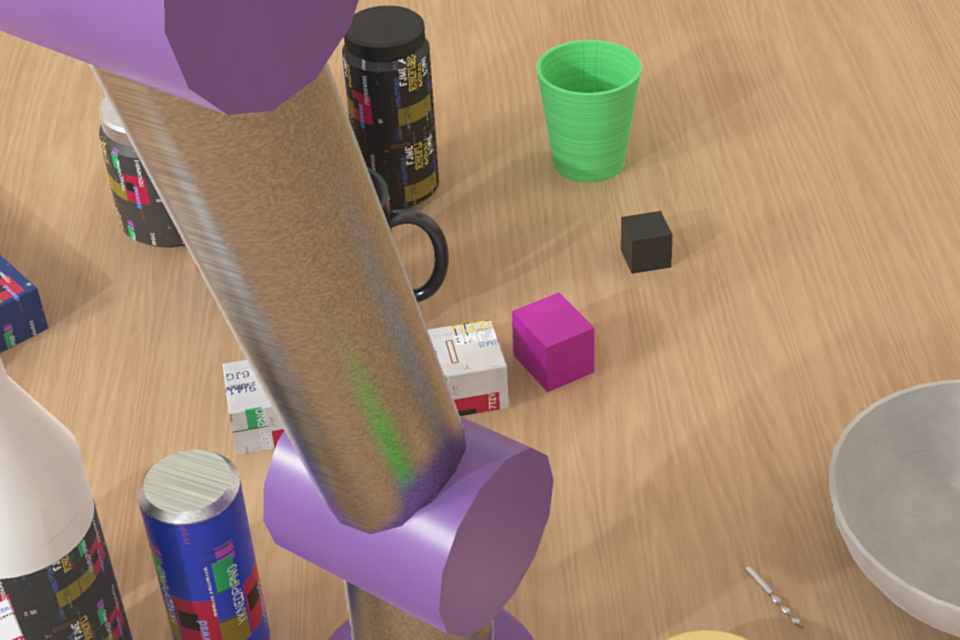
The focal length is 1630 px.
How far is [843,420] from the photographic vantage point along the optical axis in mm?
1045

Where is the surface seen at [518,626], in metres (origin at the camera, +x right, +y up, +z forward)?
(0.021, -0.166, 0.883)

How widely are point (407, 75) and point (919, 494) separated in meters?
0.46

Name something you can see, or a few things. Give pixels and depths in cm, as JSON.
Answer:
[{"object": "block", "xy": [646, 242], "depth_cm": 115.4}]

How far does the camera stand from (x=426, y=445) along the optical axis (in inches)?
27.35

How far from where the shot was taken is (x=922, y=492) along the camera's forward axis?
3.209 ft

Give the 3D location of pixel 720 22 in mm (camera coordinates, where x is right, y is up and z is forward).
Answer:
(212, 262, 1437)

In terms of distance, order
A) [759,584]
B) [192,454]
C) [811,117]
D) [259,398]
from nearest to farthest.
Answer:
1. [192,454]
2. [759,584]
3. [259,398]
4. [811,117]

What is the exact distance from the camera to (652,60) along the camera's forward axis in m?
1.39

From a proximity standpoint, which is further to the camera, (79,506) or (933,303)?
(933,303)

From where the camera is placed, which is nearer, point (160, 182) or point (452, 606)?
point (160, 182)

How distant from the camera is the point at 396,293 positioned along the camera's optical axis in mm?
633

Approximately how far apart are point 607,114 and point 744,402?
10.47 inches

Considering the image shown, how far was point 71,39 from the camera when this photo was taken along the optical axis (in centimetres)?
48.2

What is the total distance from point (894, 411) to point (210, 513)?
412mm

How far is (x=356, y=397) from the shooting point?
64.7 centimetres

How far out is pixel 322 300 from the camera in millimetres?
599

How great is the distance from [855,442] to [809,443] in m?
0.08
